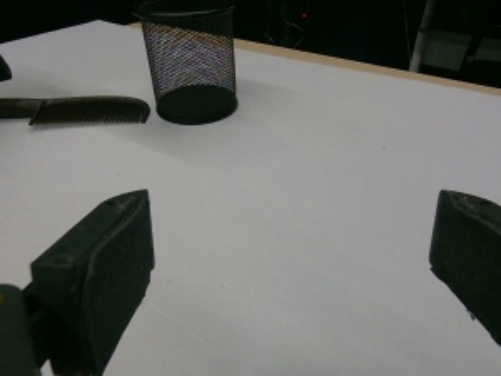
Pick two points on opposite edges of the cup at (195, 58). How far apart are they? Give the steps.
Actual span ~ 7.3 cm
Endpoints: (149, 60), (232, 57)
Span in the image = sqrt((232 - 149)**2 + (60 - 57)**2) = 83 px
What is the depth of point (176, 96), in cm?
32.8
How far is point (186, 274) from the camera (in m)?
0.204
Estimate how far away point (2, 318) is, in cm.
5.4
